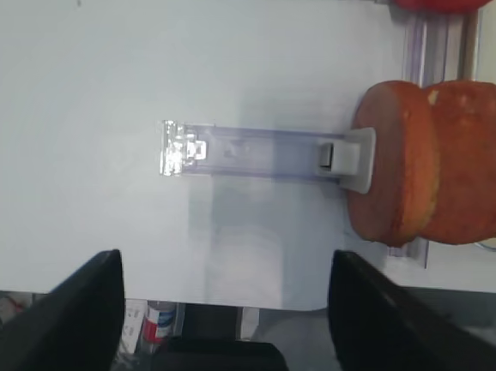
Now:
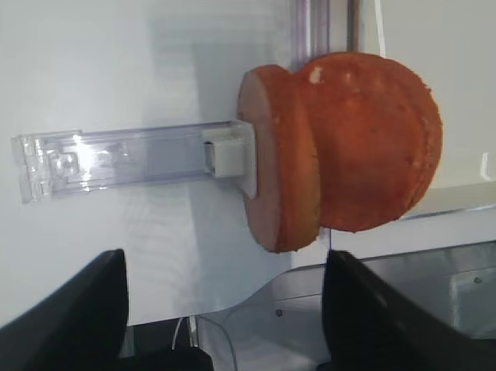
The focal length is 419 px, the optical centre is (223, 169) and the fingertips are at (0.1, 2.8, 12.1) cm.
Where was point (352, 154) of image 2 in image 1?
[462, 168]
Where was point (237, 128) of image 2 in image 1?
[353, 136]
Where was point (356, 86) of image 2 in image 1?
[471, 108]
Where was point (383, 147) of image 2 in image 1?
[494, 162]
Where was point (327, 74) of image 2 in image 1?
[443, 97]
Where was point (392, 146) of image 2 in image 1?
out of view
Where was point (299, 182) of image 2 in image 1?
[422, 169]
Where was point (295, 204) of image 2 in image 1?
[416, 189]
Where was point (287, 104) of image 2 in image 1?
[415, 103]
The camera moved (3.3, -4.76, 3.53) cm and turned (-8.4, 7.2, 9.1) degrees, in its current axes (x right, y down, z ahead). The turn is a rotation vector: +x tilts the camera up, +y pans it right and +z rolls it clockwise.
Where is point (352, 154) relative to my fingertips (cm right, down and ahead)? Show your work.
In image 1: (462, 168)
Lens distortion: small
Corrected for the turn = (462, 168) rotated by (8.4, -7.2, -9.1) degrees = (392, 76)
Shift in y = 76 - 154 = -78 px
Pixels from centre = 76 - 169 = -93 px
Depth = (focal length · move down - pixels from centre · move ahead) / shift = (419 · (-4.76) - (-93) · 3.53) / (-78) = (-1994.44 - (-328.29)) / (-78) = -1666.15 / (-78) = 21.4 cm
Right of the camera = (x - centre x) · depth / focal length = (352 - 223) · 21.4 / 419 = 6.6 cm
Down from the camera = (y - centre y) · depth / focal length = (154 - 169) · 21.4 / 419 = -0.8 cm
From the fingertips = (right, down, depth) - fingertips = (6.6, -0.8, 21.4) - (0.1, 2.8, 12.1) = (6.5, -3.6, 9.3) cm
Is that point where the fingertips would close? no
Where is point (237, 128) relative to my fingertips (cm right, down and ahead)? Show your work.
In image 1: (353, 136)
Lens distortion: small
Corrected for the turn = (353, 136) rotated by (8.4, -7.2, -9.1) degrees = (288, 59)
Shift in y = 59 - 128 = -69 px
Pixels from centre = 59 - 169 = -110 px
Depth = (focal length · move down - pixels from centre · move ahead) / shift = (419 · (-4.76) - (-110) · 3.53) / (-69) = (-1994.44 - (-388.3)) / (-69) = -1606.14 / (-69) = 23.3 cm
Right of the camera = (x - centre x) · depth / focal length = (237 - 223) · 23.3 / 419 = 0.8 cm
Down from the camera = (y - centre y) · depth / focal length = (128 - 169) · 23.3 / 419 = -2.3 cm
From the fingertips = (right, down, depth) - fingertips = (0.8, -2.3, 23.3) - (0.1, 2.8, 12.1) = (0.7, -5.1, 11.2) cm
Is that point where the fingertips would close? no
